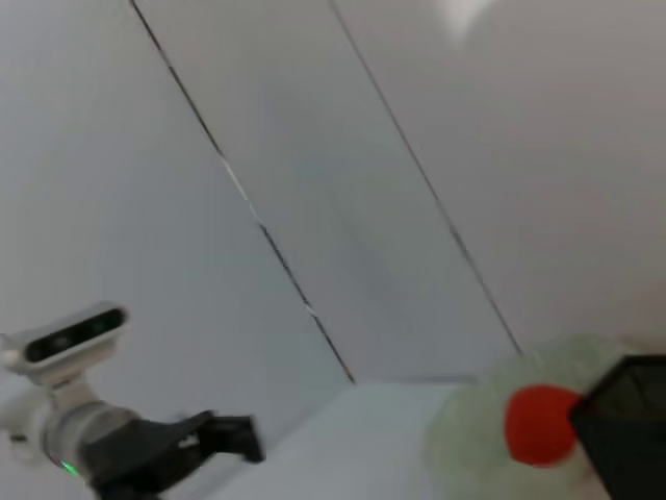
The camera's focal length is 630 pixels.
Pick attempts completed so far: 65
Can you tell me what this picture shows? A tilted, slightly blurry view shows a robot arm with a camera mounted on it at the lower left, pale panelled walls behind, and a bright red object against something pale green near a dark object at the lower right.
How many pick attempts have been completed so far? 65 pick attempts have been completed so far.
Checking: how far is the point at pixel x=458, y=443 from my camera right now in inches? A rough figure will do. 24
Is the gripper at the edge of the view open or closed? I can't tell, because too little of it is clearly visible.
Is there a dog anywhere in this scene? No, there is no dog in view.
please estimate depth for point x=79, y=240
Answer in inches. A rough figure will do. 36
